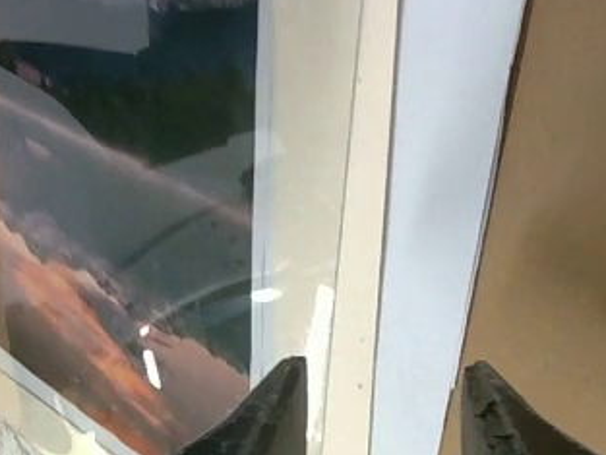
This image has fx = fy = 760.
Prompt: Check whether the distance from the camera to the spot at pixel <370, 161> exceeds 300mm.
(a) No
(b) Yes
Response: (a) No

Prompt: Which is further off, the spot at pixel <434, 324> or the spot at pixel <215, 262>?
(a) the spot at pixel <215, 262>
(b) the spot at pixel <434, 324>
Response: (a) the spot at pixel <215, 262>

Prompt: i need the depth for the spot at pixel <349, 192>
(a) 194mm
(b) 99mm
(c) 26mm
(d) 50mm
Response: (a) 194mm

